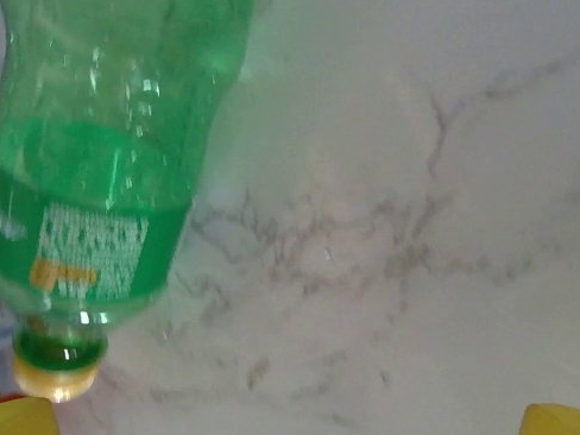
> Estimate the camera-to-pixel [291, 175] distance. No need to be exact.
144 millimetres
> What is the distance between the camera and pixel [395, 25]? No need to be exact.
122 millimetres
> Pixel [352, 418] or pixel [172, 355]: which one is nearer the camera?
Pixel [352, 418]
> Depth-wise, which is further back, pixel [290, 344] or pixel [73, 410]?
Pixel [73, 410]
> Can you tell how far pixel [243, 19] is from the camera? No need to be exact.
129 millimetres
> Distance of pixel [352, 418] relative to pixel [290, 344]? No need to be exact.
30 millimetres
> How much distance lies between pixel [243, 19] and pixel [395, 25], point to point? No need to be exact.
41 millimetres
